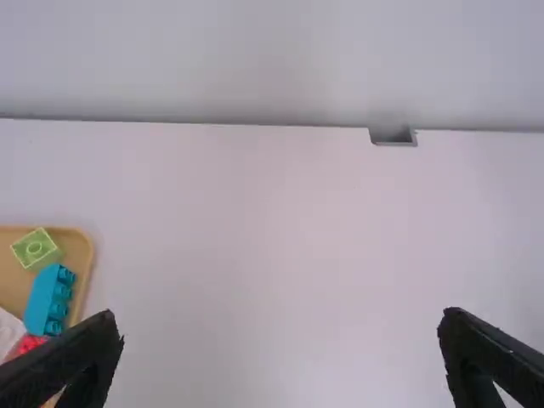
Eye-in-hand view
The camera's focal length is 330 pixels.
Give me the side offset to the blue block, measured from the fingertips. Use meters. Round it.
0.20 metres to the left
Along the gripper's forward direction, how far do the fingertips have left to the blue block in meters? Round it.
around 0.15 metres
